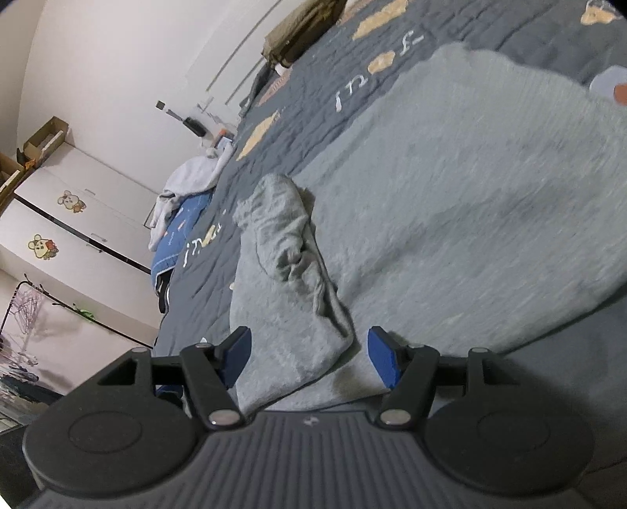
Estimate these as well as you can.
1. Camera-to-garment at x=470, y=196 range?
15 cm.
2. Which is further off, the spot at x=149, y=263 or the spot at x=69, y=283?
The spot at x=149, y=263.
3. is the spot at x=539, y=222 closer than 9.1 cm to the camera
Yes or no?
No.
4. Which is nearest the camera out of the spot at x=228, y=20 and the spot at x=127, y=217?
The spot at x=228, y=20.
